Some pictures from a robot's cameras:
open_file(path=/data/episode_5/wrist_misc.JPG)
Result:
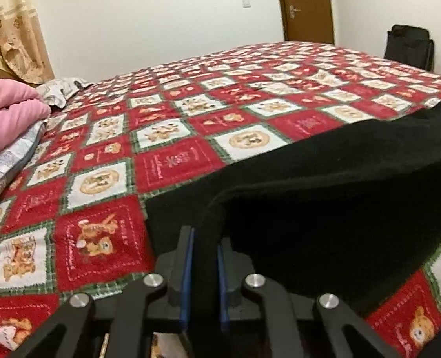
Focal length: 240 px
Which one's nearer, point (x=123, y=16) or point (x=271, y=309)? Point (x=271, y=309).
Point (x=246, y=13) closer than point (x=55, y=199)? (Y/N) N.
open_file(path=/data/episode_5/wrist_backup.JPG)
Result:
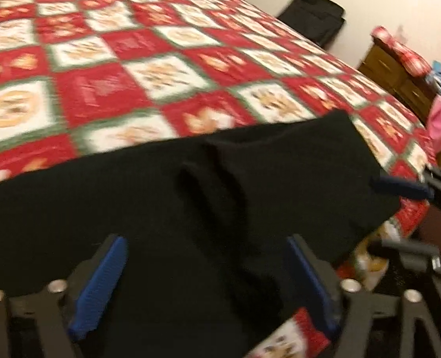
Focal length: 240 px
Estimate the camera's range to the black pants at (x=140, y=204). 13.4 centimetres.
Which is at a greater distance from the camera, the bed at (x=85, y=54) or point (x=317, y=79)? Point (x=317, y=79).
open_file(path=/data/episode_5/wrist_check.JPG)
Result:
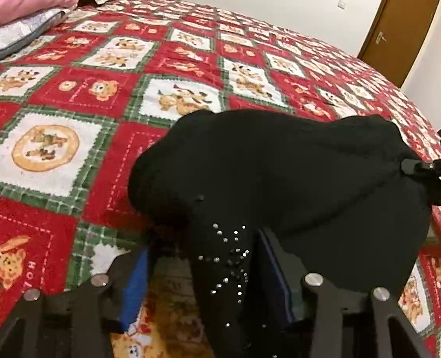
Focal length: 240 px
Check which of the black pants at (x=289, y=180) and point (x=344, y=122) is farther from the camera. Point (x=344, y=122).
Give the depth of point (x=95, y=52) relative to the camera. 26.7 centimetres.
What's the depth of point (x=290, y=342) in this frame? 7.7 centimetres.
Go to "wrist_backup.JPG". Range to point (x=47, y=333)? 4.2 centimetres.
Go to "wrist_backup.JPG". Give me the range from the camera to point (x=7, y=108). 13.8 centimetres.
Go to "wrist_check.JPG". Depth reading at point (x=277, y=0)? 169.2 centimetres.
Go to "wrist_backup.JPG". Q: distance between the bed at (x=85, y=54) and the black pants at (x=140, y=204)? 22.2 centimetres.
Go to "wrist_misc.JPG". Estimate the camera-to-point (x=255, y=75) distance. 64.8 centimetres.
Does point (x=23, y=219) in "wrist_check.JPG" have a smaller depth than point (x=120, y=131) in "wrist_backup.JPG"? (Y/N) Y.
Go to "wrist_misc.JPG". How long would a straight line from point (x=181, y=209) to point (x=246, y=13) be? 270.0 centimetres.
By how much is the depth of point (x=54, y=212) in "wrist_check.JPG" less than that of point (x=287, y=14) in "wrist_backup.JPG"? 180.5 centimetres.
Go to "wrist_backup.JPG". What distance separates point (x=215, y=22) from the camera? 44.9 centimetres.
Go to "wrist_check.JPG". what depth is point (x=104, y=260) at 10.4 centimetres.
